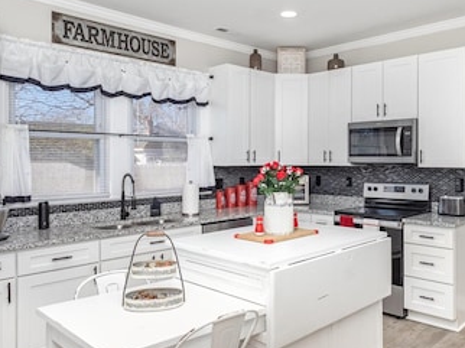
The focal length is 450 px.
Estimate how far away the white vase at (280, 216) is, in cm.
265.0
